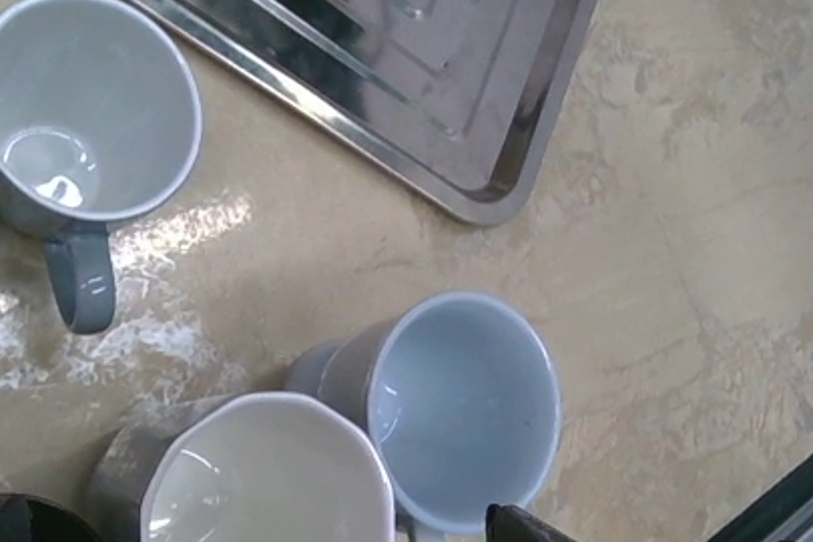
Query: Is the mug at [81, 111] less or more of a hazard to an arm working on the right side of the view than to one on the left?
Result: Less
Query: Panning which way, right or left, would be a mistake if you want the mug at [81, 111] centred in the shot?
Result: Right
